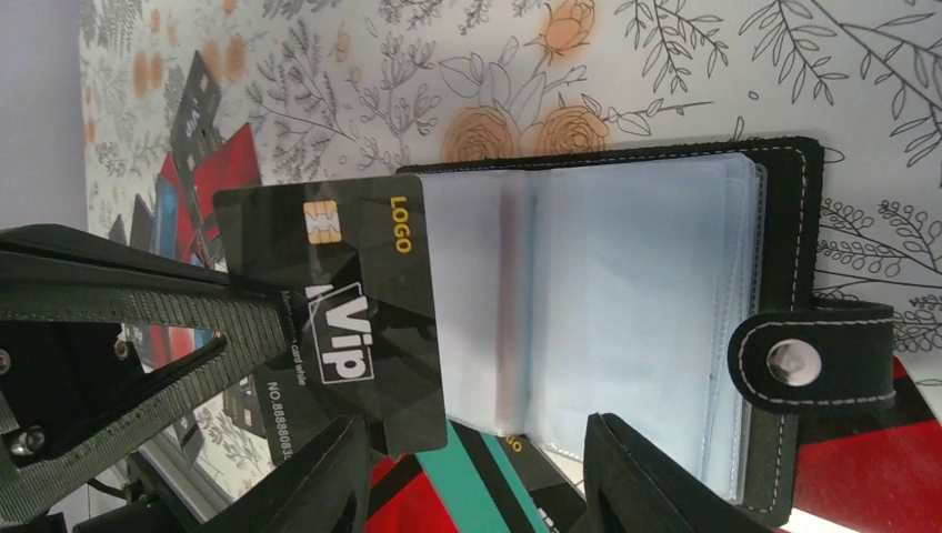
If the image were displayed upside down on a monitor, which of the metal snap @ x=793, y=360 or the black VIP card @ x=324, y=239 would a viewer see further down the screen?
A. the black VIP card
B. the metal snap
A. the black VIP card
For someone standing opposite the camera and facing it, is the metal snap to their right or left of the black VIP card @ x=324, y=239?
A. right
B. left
B. left
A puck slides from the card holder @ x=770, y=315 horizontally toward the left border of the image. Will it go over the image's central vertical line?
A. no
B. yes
B. yes
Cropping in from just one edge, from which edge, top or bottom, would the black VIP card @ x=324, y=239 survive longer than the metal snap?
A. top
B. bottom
B. bottom
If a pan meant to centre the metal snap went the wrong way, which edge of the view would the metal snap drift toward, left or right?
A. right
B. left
A. right
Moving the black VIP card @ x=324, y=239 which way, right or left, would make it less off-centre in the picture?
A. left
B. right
B. right
